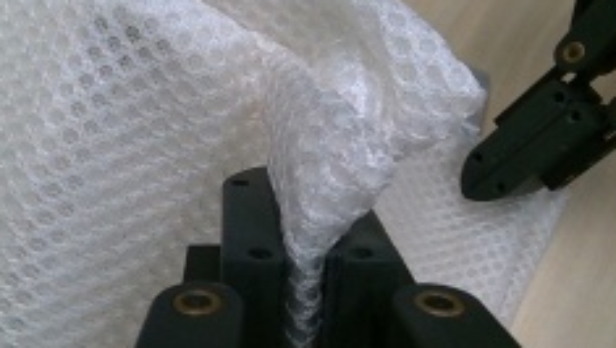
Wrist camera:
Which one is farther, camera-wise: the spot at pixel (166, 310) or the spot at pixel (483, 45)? the spot at pixel (483, 45)
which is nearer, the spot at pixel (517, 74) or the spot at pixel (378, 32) the spot at pixel (378, 32)
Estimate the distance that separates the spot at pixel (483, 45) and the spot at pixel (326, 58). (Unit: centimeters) about 12.2 centimeters
